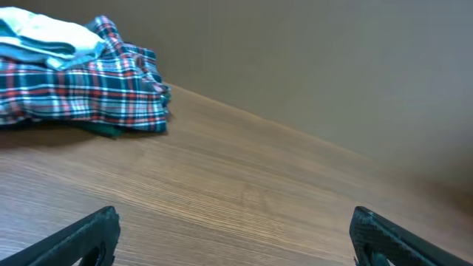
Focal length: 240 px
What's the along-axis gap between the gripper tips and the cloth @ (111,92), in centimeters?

approx. 25.9 cm

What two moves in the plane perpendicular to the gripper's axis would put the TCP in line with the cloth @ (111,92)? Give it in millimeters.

left by 179 mm / down by 25 mm

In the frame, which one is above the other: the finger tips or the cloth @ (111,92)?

the cloth @ (111,92)

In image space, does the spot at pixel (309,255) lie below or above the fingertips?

below

